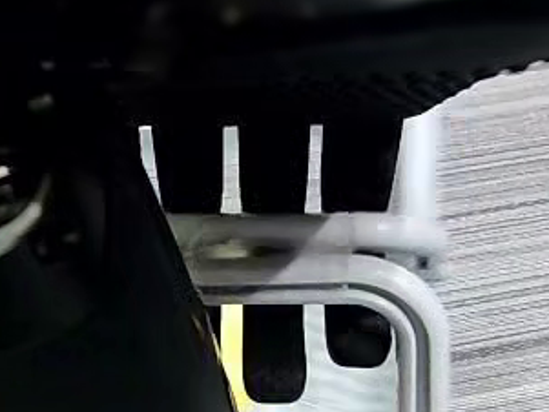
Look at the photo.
1. Which is farther out, the spot at [484, 263] or the spot at [376, 95]?
the spot at [484, 263]
2. Which is farther out, the spot at [62, 299] or the spot at [247, 274]?
the spot at [247, 274]
3. Which is farther out, the spot at [197, 350] or the spot at [252, 250]?
the spot at [252, 250]
4. what is distance of the spot at [90, 325] to the camera
Report lengths in millimetres.
62 mm
